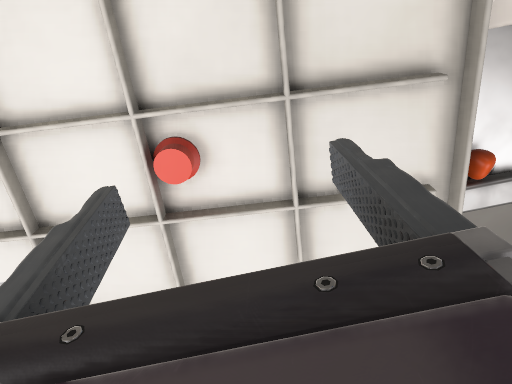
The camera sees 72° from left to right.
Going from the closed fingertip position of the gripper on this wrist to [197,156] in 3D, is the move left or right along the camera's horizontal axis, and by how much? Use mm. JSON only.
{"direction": "left", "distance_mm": 30}

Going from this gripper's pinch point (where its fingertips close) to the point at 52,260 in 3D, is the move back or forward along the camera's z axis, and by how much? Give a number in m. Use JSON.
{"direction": "back", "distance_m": 0.064}

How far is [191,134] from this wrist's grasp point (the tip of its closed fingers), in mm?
98

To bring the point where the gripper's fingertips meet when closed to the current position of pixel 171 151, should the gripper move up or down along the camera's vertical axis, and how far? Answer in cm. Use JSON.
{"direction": "up", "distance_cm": 2.5}

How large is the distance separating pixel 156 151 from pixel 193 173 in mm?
32

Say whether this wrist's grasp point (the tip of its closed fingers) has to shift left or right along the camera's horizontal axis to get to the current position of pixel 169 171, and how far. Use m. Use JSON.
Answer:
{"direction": "left", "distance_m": 0.049}

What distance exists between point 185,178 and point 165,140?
33 mm

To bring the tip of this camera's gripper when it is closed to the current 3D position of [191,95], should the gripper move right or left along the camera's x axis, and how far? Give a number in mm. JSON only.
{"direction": "left", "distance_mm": 32}

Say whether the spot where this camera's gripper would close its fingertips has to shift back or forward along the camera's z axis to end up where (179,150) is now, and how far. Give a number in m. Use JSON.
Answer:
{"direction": "forward", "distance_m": 0.070}

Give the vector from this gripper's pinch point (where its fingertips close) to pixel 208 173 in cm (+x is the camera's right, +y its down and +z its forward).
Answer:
(-2.3, -1.1, 9.6)

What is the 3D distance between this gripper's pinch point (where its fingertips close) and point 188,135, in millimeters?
99

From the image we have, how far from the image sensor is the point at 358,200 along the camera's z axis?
14.4 cm

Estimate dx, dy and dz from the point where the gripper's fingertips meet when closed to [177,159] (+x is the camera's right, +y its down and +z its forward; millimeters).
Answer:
(-42, -19, 72)

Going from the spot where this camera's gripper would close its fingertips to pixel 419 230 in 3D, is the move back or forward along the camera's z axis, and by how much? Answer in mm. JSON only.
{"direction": "back", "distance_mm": 88}

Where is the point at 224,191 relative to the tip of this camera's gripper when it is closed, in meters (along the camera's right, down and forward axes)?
(-0.010, 0.004, 0.103)

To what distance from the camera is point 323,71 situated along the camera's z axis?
0.25 meters

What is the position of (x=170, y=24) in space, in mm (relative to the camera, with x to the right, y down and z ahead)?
(-57, -112, 236)

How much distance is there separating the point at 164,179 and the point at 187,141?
0.110 feet

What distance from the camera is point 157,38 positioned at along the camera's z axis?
24.0 centimetres

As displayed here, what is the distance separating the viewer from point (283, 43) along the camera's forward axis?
22.9 centimetres
